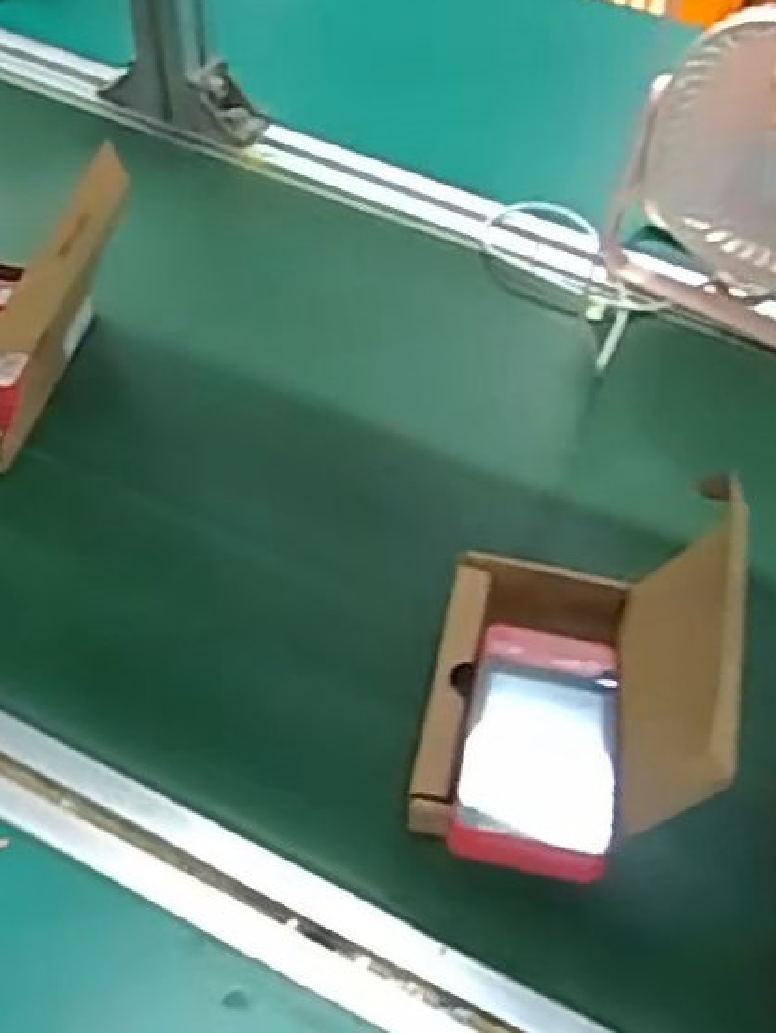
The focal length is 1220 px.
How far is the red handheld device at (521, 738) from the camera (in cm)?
51.4
